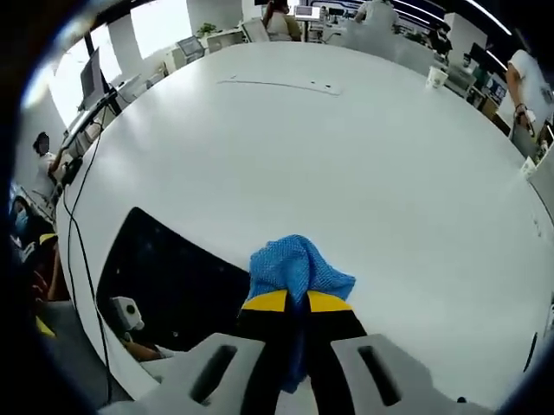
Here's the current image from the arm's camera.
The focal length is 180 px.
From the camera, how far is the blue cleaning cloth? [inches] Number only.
4.4
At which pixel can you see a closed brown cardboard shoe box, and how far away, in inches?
closed brown cardboard shoe box not found
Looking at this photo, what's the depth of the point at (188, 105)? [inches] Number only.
11.6
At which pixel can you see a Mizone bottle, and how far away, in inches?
not found
